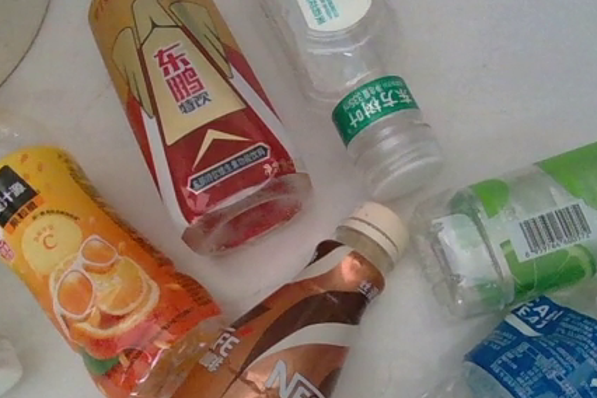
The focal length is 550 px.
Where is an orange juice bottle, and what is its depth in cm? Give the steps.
Position in the image: (114, 296)
Edge pixels: (14, 271), (95, 190)
Apparent span = sqrt((95 - 14)^2 + (271 - 190)^2) = 115 px
True span: about 5.2 cm
Distance = focal length * true span / apparent span = 550 * 5.2 / 115 = 24.9 cm
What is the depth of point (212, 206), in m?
0.234
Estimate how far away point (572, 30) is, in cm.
30.0
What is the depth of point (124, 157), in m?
0.313
